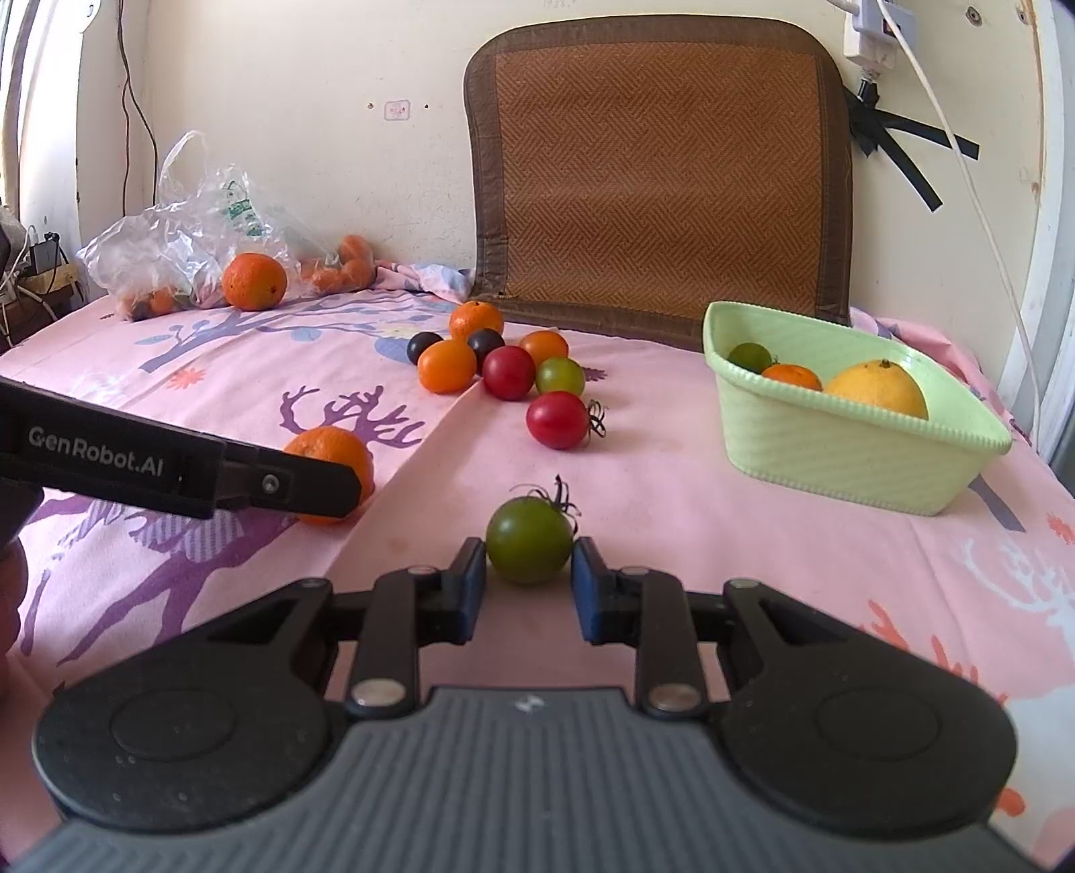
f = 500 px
**Question:** Relative position in the image: is the yellow citrus right or left of the plastic bag at (181,235)?
Options: right | left
**Answer:** right

**Question:** To land on the lone red tomato at (557,419), should the plastic bag at (181,235) move up or down on screen?
Options: down | up
**Answer:** down

**Question:** Judging by the photo, is the yellow citrus more to the left or more to the right than the large orange at (253,283)?
Options: right | left
**Answer:** right

**Question:** If the robot picked up the yellow citrus and carried it over to the plastic bag at (181,235), would it move up or down in the image?
Options: down | up
**Answer:** up

**Question:** Is the plastic bag at (181,235) farther from the camera than the green tomato at (528,540)? Answer farther if so, closer if not.
Options: closer | farther
**Answer:** farther

